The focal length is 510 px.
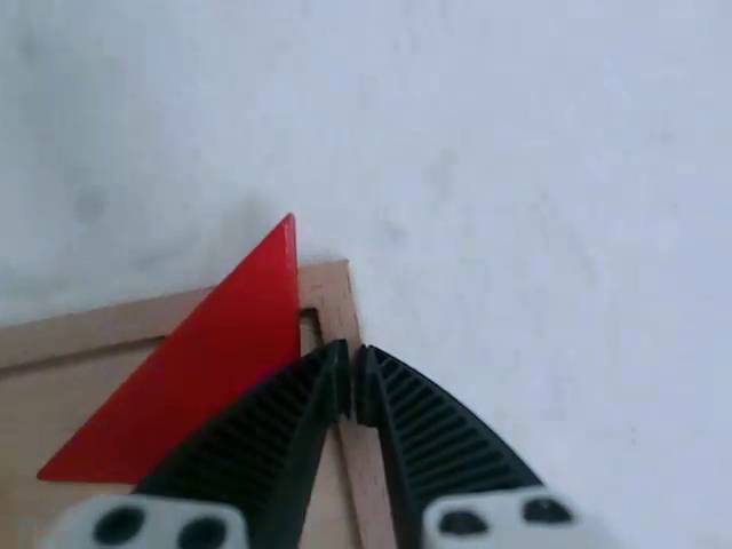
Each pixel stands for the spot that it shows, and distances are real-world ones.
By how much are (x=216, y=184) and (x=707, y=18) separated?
0.398 ft

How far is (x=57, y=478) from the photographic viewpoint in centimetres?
13.7

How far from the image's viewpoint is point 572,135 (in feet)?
0.397

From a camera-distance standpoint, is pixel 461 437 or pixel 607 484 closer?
pixel 461 437

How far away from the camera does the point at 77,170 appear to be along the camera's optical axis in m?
0.128

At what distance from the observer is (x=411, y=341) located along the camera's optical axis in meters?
0.131

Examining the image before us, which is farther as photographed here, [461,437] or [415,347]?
[415,347]

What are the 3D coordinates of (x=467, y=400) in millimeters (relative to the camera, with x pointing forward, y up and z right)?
(132, -32, 23)

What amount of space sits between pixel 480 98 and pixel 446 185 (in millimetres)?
21

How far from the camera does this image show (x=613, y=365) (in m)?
0.129

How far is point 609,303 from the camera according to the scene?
0.417ft

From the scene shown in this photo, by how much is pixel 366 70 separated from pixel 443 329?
65 mm

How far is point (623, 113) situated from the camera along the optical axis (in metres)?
0.120

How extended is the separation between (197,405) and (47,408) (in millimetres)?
43

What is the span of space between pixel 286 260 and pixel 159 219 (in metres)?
0.034

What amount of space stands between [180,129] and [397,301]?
68 millimetres

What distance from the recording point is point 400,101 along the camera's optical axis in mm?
122

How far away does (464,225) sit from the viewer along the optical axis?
12.6cm

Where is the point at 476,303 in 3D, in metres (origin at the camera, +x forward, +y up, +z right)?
(0.129, -0.007, 0.024)

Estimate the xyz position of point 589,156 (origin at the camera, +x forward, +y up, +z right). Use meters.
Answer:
(0.122, 0.028, 0.049)
